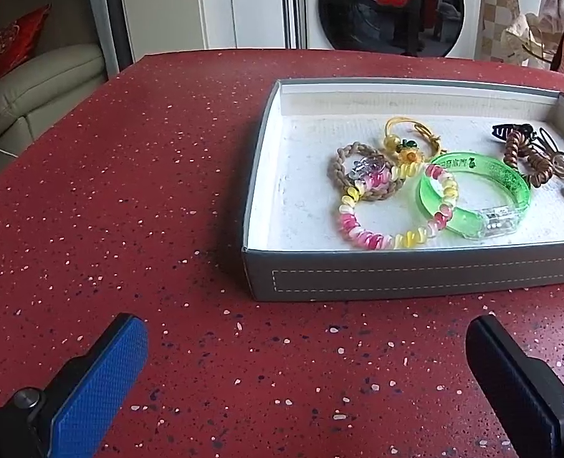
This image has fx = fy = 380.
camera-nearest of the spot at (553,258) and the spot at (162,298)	spot at (553,258)
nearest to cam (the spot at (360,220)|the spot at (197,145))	spot at (360,220)
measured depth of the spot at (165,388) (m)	0.161
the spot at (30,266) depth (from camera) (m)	0.224
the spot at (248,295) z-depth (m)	0.198
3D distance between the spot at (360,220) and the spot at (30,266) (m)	0.224
